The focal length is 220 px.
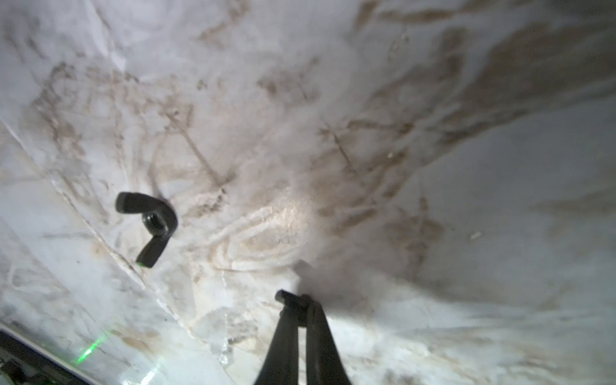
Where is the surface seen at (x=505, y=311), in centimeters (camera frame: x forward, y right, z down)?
(7.3, 6.8, 3.8)

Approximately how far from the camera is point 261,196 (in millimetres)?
84

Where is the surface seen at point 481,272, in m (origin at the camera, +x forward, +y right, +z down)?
(0.071, 0.058, 0.025)

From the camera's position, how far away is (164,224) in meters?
0.098

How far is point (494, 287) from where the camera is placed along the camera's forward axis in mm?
71

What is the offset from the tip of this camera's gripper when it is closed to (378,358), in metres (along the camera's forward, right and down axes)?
(0.002, 0.033, 0.020)

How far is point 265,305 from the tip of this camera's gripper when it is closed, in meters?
0.022

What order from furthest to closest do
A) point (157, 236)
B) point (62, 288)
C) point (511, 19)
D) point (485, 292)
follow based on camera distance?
point (62, 288) > point (157, 236) > point (485, 292) > point (511, 19)

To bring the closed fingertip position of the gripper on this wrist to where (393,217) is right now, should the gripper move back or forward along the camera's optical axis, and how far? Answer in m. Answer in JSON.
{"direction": "back", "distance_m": 0.023}

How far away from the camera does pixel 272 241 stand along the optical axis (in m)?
0.090

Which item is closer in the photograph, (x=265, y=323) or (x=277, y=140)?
(x=277, y=140)

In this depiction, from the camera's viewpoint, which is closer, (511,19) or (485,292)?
(511,19)

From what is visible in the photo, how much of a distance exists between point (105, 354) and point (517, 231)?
0.942ft

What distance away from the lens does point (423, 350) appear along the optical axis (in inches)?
3.47

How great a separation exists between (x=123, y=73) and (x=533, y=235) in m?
0.147

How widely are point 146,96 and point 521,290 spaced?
0.476 ft

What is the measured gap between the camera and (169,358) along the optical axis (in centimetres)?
15.3

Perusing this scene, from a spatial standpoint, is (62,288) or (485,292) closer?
(485,292)

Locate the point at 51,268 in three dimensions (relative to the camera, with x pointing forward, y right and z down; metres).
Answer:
(0.155, -0.181, 0.052)

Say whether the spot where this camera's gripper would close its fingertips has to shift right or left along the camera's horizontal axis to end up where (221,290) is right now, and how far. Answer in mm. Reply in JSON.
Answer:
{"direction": "left", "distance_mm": 42}

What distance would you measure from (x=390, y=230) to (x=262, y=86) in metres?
0.062

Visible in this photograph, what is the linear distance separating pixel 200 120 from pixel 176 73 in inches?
0.64

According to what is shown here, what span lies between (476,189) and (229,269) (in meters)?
0.101

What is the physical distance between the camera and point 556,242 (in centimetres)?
6.2

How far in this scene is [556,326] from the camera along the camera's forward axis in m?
0.070

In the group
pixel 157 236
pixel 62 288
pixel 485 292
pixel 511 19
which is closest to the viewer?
pixel 511 19

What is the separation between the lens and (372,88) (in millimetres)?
61
